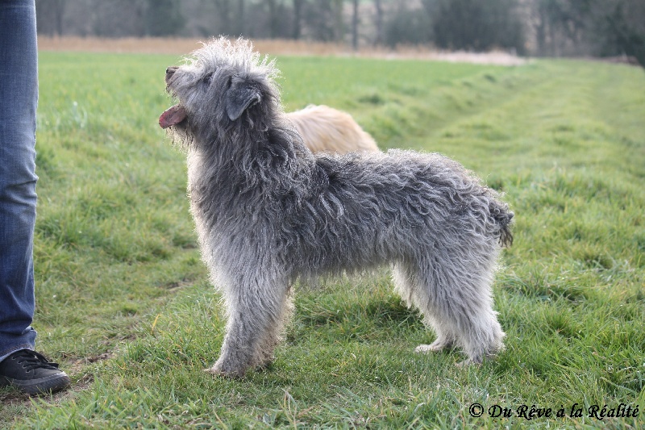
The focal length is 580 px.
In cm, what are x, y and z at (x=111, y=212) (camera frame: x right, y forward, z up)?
(-229, 632, 3)

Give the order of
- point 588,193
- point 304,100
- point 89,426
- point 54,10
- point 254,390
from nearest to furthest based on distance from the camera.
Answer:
point 89,426 < point 254,390 < point 588,193 < point 304,100 < point 54,10

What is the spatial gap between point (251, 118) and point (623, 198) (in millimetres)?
5152

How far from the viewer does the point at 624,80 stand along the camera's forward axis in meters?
28.7

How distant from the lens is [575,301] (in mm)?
4445

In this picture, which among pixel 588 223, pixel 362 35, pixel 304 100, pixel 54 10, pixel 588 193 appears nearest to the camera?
pixel 588 223

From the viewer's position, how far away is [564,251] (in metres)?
5.46

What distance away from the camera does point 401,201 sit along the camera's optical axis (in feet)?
11.6

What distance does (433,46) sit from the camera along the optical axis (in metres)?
54.8

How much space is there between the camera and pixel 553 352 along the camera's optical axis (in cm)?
357

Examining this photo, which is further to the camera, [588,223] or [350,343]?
[588,223]

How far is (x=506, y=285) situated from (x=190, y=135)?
2.75m

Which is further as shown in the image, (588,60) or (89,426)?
(588,60)

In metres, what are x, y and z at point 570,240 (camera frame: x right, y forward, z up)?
(2.36, 5.55, -0.25)

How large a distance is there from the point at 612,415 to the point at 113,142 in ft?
23.8

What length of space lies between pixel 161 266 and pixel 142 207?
1.23 m

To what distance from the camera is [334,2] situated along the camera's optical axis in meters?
54.7

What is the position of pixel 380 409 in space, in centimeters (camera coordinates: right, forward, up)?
(30, 296, -98)

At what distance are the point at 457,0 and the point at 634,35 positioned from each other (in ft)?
150

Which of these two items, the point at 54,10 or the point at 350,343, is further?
the point at 54,10

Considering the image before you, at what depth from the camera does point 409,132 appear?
12039 mm

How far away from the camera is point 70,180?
6.81 m

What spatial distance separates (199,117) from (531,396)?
8.11 feet
